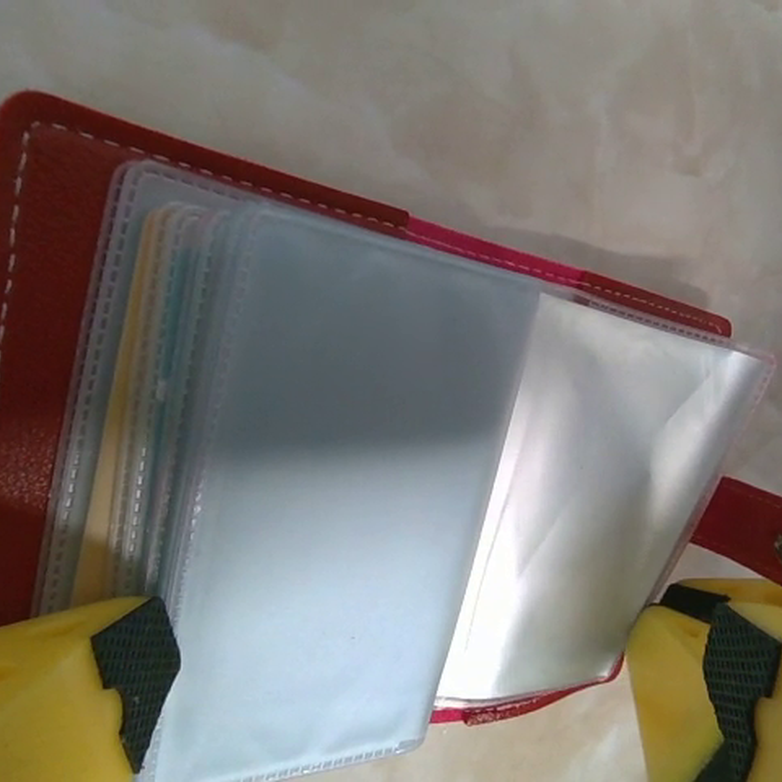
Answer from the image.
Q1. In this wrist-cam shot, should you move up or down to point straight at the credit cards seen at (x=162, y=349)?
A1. That's a move up.

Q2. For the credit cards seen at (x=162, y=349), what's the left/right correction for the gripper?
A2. For the credit cards seen at (x=162, y=349): 3.7 cm left.

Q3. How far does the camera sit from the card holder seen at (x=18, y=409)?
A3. The card holder seen at (x=18, y=409) sits about 8.4 cm away.

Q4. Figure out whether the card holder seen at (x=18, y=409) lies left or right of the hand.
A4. That's left.

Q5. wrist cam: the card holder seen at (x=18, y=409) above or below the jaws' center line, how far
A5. Moving 3.3 cm up aligns it.

